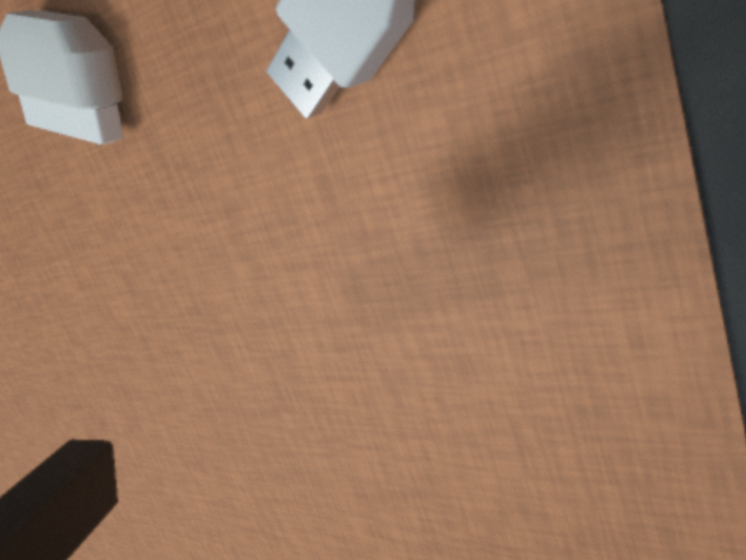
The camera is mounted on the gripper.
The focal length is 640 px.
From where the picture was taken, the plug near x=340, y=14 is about 10.6cm away.
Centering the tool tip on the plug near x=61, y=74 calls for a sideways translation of 8.5cm left.
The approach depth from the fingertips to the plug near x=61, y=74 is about 5.6cm.
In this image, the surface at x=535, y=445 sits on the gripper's right.
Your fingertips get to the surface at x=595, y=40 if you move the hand 2.3cm right, 6.7cm up and 0.9cm forward.
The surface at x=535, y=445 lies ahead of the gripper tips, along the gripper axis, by 3.1cm.
